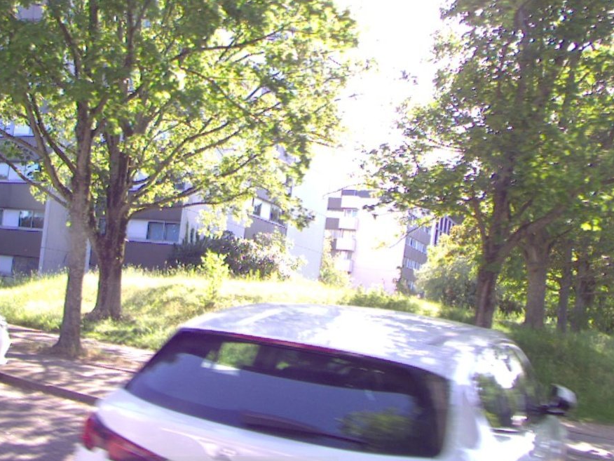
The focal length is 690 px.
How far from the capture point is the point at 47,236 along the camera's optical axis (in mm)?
41410

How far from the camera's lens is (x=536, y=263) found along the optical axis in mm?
21157

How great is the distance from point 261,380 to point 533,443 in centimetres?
128

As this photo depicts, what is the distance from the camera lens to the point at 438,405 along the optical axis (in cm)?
238

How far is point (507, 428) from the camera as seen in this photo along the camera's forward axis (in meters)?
2.94

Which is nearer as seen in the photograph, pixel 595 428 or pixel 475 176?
pixel 595 428

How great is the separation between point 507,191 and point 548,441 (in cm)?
973

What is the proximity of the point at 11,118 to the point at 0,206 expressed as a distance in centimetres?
3134

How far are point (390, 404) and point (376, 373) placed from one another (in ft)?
0.38

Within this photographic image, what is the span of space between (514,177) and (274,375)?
36.0 feet

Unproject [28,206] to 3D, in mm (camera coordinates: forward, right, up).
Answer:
(42420, -17731, 1557)

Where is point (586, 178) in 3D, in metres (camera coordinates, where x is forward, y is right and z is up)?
(10.88, 4.00, 0.69)

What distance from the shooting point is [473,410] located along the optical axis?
2492mm

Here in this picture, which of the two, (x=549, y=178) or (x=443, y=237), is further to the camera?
(x=443, y=237)

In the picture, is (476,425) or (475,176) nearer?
(476,425)

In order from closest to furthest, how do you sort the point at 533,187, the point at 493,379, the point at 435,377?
the point at 435,377 < the point at 493,379 < the point at 533,187

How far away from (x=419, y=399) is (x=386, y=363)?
0.16 m

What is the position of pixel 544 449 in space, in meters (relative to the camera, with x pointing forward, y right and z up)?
(3.26, 1.07, -0.97)

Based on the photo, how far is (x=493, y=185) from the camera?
42.0 feet

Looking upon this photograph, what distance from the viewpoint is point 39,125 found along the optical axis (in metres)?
16.8

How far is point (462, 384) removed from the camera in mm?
2528

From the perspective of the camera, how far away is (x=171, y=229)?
39818 millimetres

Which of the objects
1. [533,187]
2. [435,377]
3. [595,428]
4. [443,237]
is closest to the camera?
[435,377]
